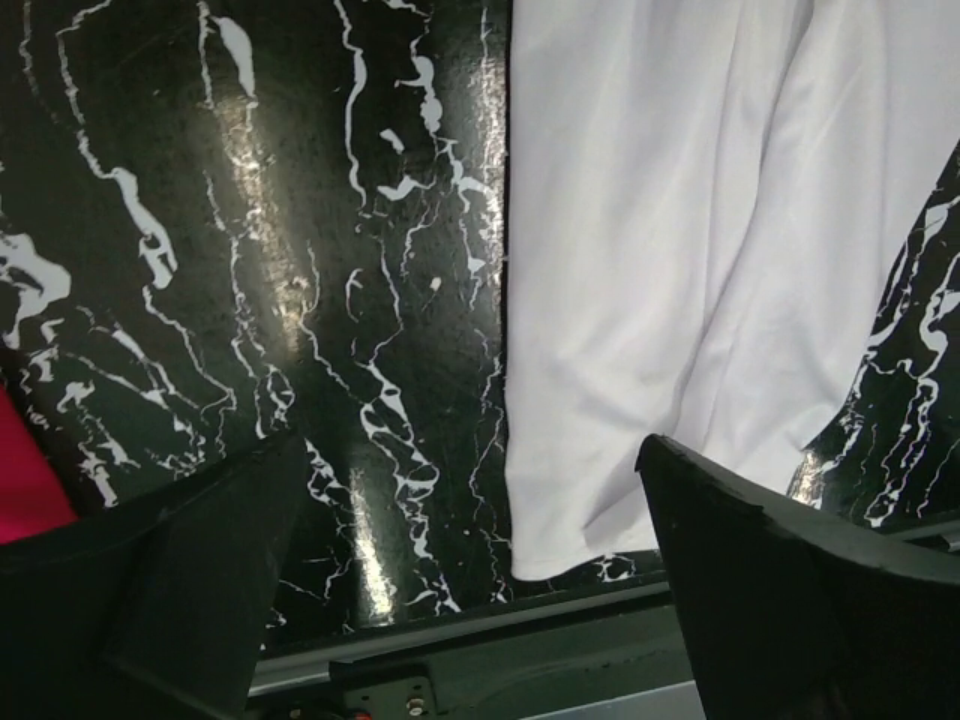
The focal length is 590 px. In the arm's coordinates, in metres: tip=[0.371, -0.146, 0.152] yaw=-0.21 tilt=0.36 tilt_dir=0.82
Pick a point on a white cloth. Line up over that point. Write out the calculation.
White cloth: at (728, 161)
Going straight down, the gripper lands at: (418, 244)
Offset right in the image ≈ 0.146 m
Offset up in the image ≈ 0.035 m
Image right, in the arm's axes = (cos(yaw), sin(yaw)) = (cos(-0.21), sin(-0.21)) = (0.978, -0.208)
Image up, in the arm's axes = (-sin(yaw), cos(yaw)) = (0.208, 0.978)
Move = offset right × image right + offset up × image up = 0.146 × (0.978, -0.208) + 0.035 × (0.208, 0.978) = (0.150, 0.004) m
New position = tip + move = (0.371, -0.146) + (0.150, 0.004) = (0.521, -0.142) m
Length of the move = √(0.150² + 0.004²) = 0.150 m
Lined up before moving (within 0.02 m)? 0.150 ≥ 0.02, so no
